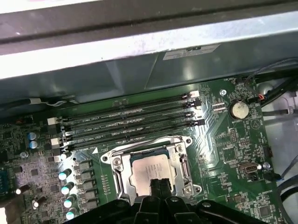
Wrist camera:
Question: Tell me how far it is between the green motherboard near (233, 144) and the cpu near (149, 169). Tell me briefly.
Answer: Best guess: 102 millimetres.

Question: distance camera the green motherboard near (233, 144)
Answer in a sentence.
Answer: The depth is 216 millimetres.

Question: Between the spot at pixel (289, 110) and the spot at pixel (112, 211), how far is it? Tell me briefly.
Answer: Straight line: 252 millimetres.

Question: How far off is the cpu near (149, 169) from whoever took this picture? Tell me briefly.
Answer: Maybe 198 millimetres.

Question: At what distance from the camera does the spot at pixel (289, 110) appear? Tell me briefly.
Answer: Around 235 millimetres.

Question: Next: the spot at pixel (112, 211) or the spot at pixel (237, 34), which is closer to the camera? Answer in a sentence.
Answer: The spot at pixel (237, 34) is nearer the lens.

